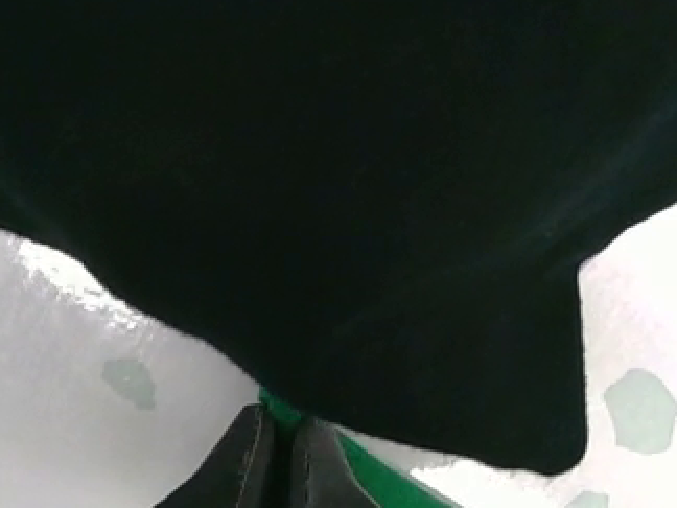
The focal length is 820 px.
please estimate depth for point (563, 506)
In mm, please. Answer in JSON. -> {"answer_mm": 155}
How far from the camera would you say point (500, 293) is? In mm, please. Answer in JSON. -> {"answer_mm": 98}
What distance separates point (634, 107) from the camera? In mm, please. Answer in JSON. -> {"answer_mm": 74}
